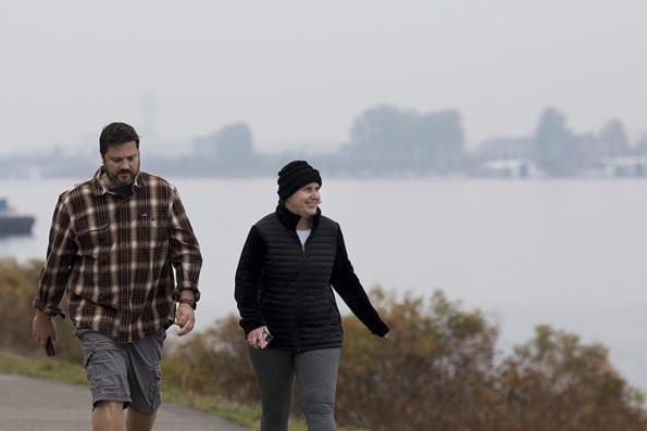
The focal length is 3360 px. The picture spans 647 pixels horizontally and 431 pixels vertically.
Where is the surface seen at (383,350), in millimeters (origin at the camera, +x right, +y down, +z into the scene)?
(802, 1807, 45072)

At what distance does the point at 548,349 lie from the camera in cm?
4926

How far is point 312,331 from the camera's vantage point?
17925 mm

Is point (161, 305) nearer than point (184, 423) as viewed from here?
Yes

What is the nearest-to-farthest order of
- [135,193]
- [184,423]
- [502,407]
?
[135,193] → [184,423] → [502,407]

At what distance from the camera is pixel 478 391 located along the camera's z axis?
45.0 m

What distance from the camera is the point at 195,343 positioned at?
46634mm

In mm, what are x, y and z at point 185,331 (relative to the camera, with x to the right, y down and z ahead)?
(-693, 584, 16878)

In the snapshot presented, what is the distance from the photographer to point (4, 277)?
6694 centimetres

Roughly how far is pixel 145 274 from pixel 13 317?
42892 millimetres

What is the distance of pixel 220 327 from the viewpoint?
47.7 metres

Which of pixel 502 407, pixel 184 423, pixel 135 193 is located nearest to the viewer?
pixel 135 193

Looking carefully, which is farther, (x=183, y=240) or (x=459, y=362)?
(x=459, y=362)

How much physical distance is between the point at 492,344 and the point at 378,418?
5615 millimetres

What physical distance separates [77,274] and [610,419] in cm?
2800

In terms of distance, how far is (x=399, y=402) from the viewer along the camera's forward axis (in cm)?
4373

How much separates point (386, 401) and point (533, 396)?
280 centimetres

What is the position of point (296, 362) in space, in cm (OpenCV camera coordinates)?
(-15, 79, 1811)

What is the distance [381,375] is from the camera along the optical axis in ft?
147

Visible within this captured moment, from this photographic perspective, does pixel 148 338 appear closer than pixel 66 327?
Yes

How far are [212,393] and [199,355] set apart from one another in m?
6.39

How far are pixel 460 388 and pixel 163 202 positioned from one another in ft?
90.6

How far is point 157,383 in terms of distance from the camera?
58.7 feet
